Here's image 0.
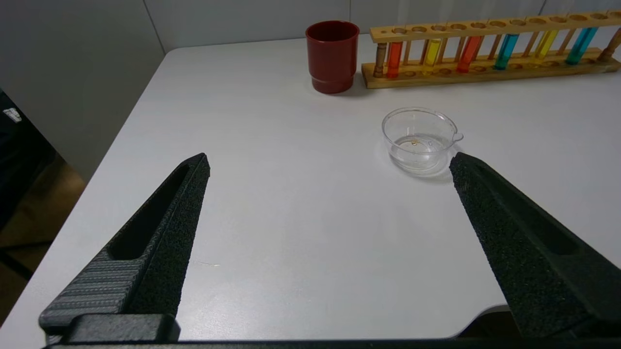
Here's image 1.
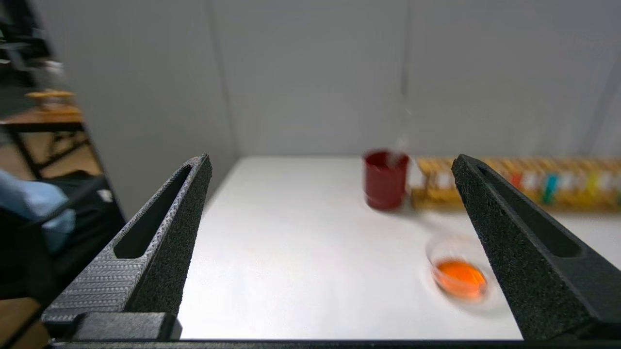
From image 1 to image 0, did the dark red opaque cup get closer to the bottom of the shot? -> no
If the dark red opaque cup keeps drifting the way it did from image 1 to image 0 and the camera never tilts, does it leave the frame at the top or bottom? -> top
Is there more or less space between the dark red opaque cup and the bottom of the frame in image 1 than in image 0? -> less
